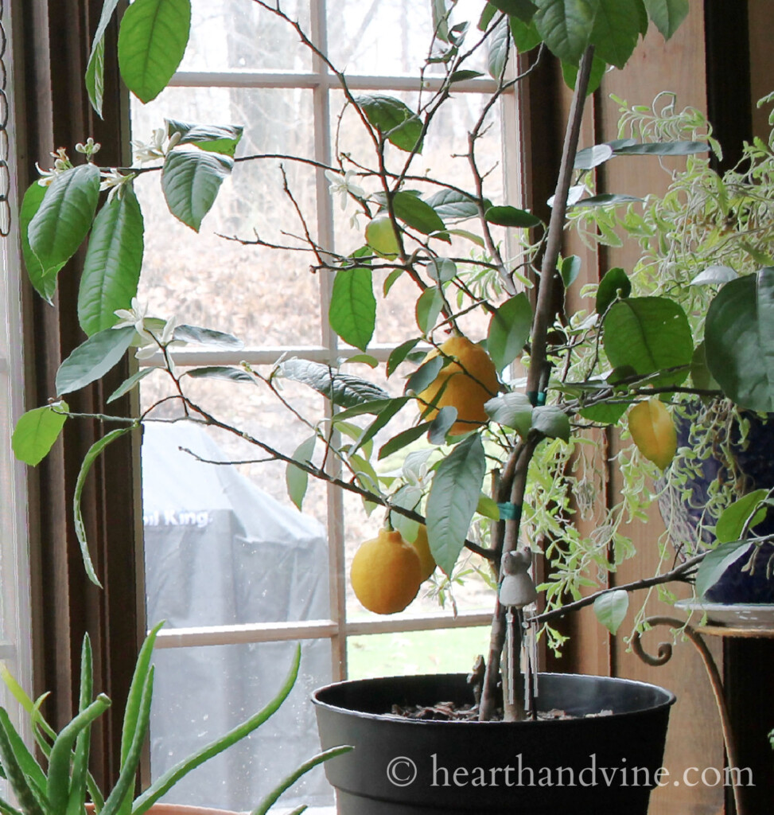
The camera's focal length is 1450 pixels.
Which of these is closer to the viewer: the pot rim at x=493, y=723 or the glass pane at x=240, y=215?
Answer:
The pot rim.
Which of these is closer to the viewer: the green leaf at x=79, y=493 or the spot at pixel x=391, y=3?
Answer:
The green leaf at x=79, y=493.
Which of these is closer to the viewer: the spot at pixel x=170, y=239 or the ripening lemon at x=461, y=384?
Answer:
The ripening lemon at x=461, y=384.
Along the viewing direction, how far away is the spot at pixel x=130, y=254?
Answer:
110.3 cm.
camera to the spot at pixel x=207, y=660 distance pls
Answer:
171.4 cm.
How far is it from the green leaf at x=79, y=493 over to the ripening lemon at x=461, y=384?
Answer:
31.6 cm.
